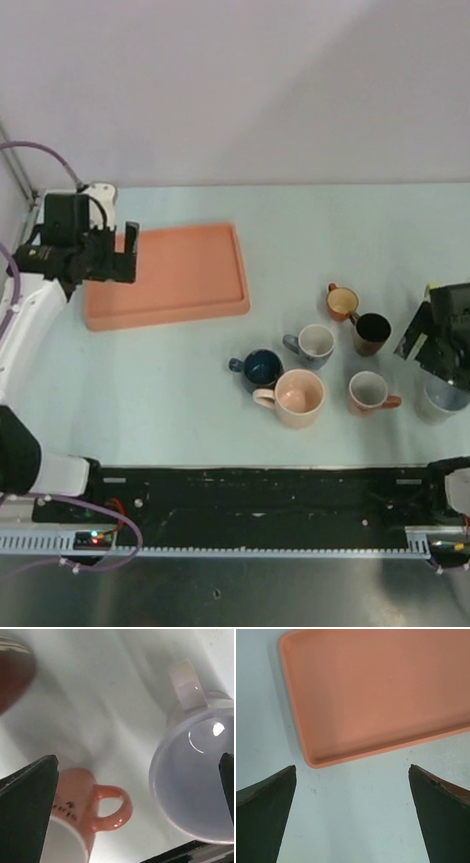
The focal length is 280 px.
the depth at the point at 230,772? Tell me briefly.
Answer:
Close to 132 mm.
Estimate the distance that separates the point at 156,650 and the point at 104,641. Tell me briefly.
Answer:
Close to 43 mm.
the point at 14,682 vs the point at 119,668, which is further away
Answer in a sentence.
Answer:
The point at 119,668 is the more distant one.
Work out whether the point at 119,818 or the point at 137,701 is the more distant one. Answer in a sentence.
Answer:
It would be the point at 137,701.
